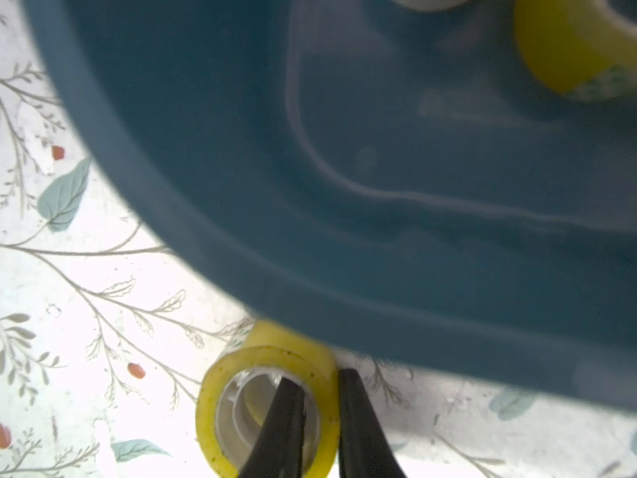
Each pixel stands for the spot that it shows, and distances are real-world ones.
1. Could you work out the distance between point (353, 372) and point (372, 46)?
98 millimeters
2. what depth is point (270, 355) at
81 millimeters
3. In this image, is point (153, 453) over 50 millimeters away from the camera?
yes
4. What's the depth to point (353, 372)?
91 millimeters
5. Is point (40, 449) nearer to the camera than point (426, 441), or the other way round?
point (426, 441)
